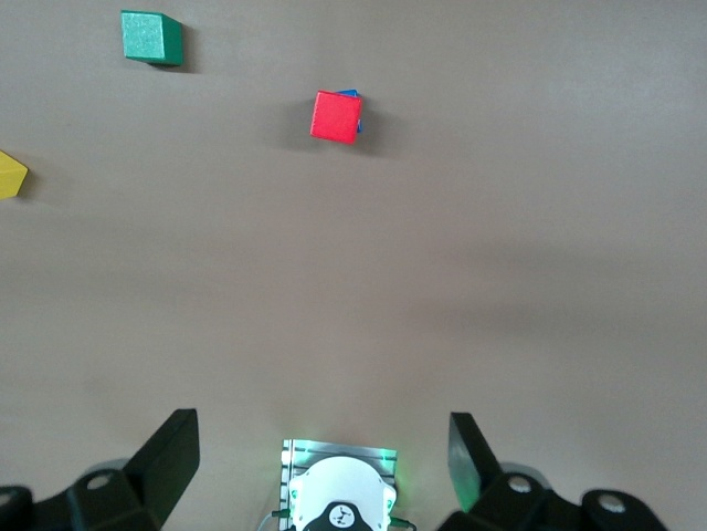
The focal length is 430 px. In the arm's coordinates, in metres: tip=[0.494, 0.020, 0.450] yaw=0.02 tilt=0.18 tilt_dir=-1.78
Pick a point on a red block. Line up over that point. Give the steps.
Red block: pixel (337, 111)
Where the gripper would land: (358, 215)
Offset right in the picture ≈ -0.019 m
Offset up in the picture ≈ 0.132 m
Picture right, in the arm's axes = (cos(yaw), sin(yaw)) = (cos(0.02), sin(0.02)) = (1.000, 0.020)
Picture up, in the arm's axes = (-sin(yaw), cos(yaw)) = (-0.020, 1.000)
Move = offset right × picture right + offset up × picture up = -0.019 × (1.000, 0.020) + 0.132 × (-0.020, 1.000) = (-0.022, 0.132) m
Target = tip + move = (0.494, 0.020) + (-0.022, 0.132) = (0.472, 0.152) m
Length of the move = √((-0.022)² + 0.132²) = 0.134 m
Lined up before the move (within 0.02 m)? 0.134 ≥ 0.02, so no
